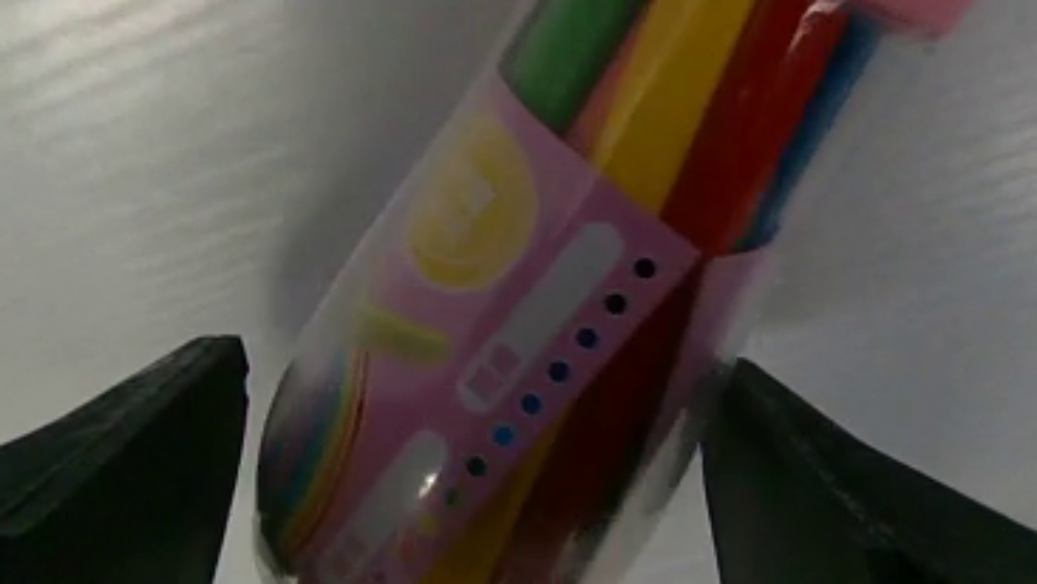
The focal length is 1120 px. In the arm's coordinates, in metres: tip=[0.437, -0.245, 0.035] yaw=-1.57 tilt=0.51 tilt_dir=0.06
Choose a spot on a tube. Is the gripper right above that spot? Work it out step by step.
Tube: at (536, 327)
Where the gripper would land: (464, 372)
Error right in the image ≈ 0.010 m
Error up in the image ≈ 0.022 m
Image right, in the arm's axes = (cos(yaw), sin(yaw)) = (cos(-1.57), sin(-1.57)) = (0.001, -1.000)
Image up, in the arm's axes = (-sin(yaw), cos(yaw)) = (1.000, 0.001)
Move = error right × image right + error up × image up = 0.010 × (0.001, -1.000) + 0.022 × (1.000, 0.001) = (0.022, -0.010) m
Target = tip + move = (0.437, -0.245) + (0.022, -0.010) = (0.459, -0.255) m
Distance to move = √(0.022² + (-0.010)²) = 0.024 m
Lined up (within 0.02 m)? 0.024 ≥ 0.02, so no
